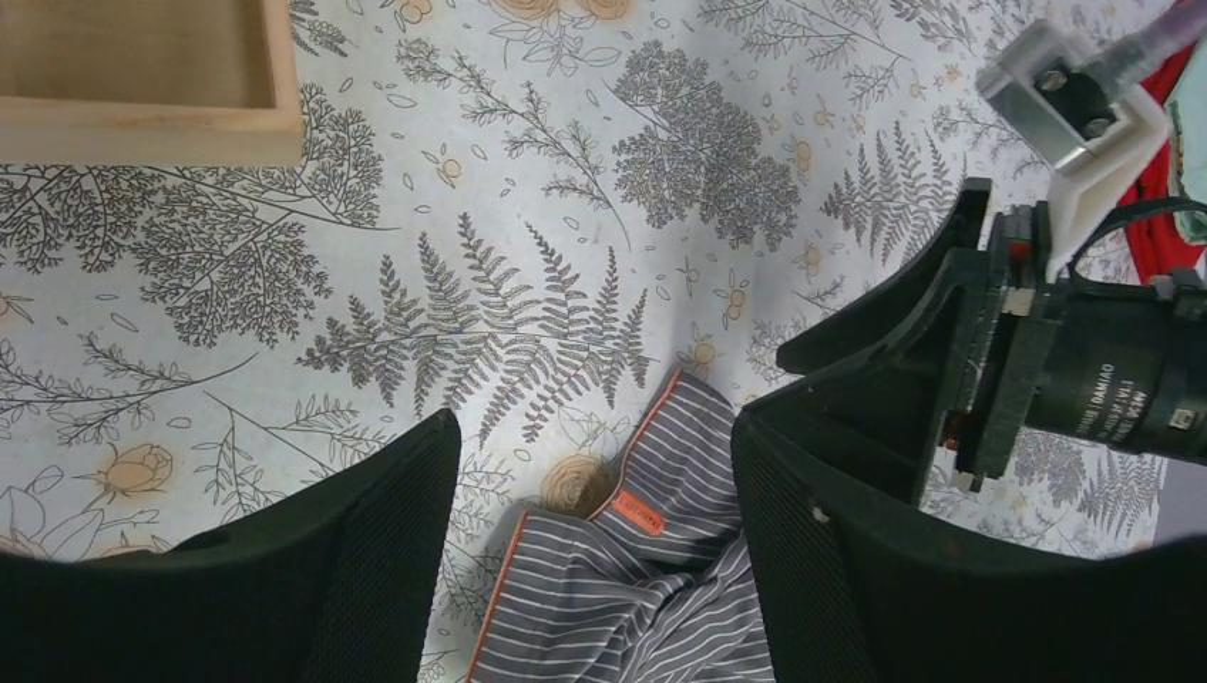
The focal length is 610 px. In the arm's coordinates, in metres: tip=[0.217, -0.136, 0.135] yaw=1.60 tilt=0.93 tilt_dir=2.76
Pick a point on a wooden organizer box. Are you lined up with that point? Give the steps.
Wooden organizer box: pixel (148, 81)
Where the gripper would land if lowered straight down: (459, 377)
Error right in the image ~ -0.107 m
Error up in the image ~ 0.106 m
Image right, in the arm's axes = (cos(yaw), sin(yaw)) = (cos(1.60), sin(1.60)) = (-0.029, 1.000)
Image up, in the arm's axes = (-sin(yaw), cos(yaw)) = (-1.000, -0.029)
Move = error right * image right + error up * image up = -0.107 * (-0.029, 1.000) + 0.106 * (-1.000, -0.029) = (-0.103, -0.110) m
Target = tip + move = (0.217, -0.136) + (-0.103, -0.110) = (0.114, -0.246) m
Length of the move = sqrt((-0.103)**2 + (-0.110)**2) = 0.151 m
Lined up (within 0.02 m)? 0.151 >= 0.02, so no
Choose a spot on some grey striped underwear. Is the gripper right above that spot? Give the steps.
Grey striped underwear: pixel (626, 598)
Where the gripper would land if lowered straight down: (459, 377)
Error right in the image ~ 0.063 m
Error up in the image ~ -0.097 m
Image right, in the arm's axes = (cos(yaw), sin(yaw)) = (cos(1.60), sin(1.60)) = (-0.029, 1.000)
Image up, in the arm's axes = (-sin(yaw), cos(yaw)) = (-1.000, -0.029)
Move = error right * image right + error up * image up = 0.063 * (-0.029, 1.000) + (-0.097) * (-1.000, -0.029) = (0.095, 0.066) m
Target = tip + move = (0.217, -0.136) + (0.095, 0.066) = (0.312, -0.070) m
Length of the move = sqrt(0.095**2 + 0.066**2) = 0.116 m
Lined up (within 0.02 m)? 0.116 >= 0.02, so no
